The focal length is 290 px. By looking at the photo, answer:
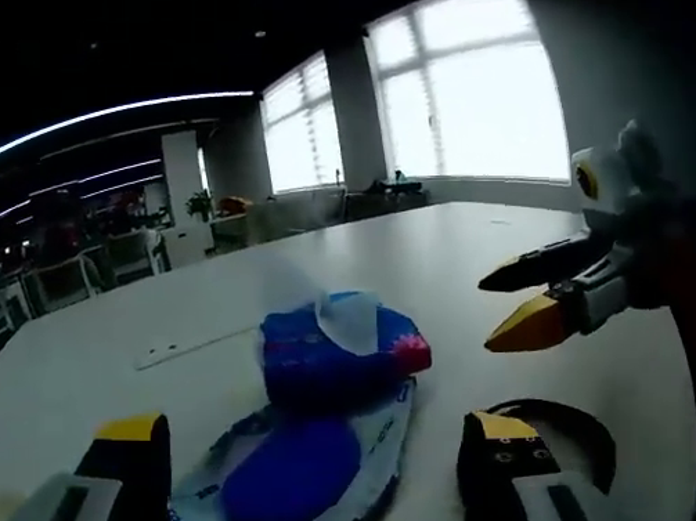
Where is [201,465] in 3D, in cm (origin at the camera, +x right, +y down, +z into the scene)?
(-10.3, 14.6, 15.2)

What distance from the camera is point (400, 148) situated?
2562 millimetres

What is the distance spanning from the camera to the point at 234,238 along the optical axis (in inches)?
118.77

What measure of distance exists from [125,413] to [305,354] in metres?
0.223

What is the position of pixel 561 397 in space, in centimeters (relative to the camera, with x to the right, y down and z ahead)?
(20.0, 11.9, 19.4)

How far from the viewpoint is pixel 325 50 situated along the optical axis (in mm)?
2695

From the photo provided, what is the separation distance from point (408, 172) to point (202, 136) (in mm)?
4242

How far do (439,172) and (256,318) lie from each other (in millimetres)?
2285

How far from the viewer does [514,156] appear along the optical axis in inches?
71.11

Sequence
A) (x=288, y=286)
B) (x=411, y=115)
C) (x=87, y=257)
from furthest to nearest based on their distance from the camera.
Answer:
(x=411, y=115)
(x=87, y=257)
(x=288, y=286)

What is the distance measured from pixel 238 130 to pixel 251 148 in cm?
59.4

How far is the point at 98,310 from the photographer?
535 millimetres

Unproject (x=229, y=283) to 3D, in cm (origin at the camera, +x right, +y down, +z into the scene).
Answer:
(-26.9, 5.1, 62.3)

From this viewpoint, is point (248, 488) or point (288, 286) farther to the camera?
point (288, 286)

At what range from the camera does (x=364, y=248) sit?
0.812 m

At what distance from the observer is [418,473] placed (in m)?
0.157

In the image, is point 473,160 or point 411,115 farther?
point 411,115

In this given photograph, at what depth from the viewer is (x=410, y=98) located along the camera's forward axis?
7.564 ft

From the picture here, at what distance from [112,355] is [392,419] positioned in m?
0.419

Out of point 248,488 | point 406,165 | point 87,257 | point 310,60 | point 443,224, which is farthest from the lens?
point 310,60

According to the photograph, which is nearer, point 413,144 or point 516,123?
point 516,123

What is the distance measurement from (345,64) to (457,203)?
2026 millimetres

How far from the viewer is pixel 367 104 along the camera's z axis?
8.429 feet
